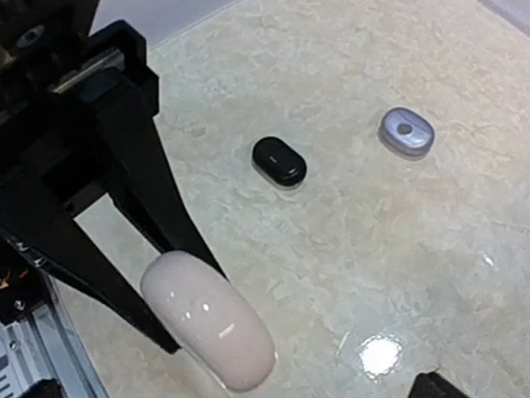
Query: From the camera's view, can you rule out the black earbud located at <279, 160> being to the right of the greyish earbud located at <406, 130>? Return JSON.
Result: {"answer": "yes"}
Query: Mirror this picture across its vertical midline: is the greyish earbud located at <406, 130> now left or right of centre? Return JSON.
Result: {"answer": "left"}
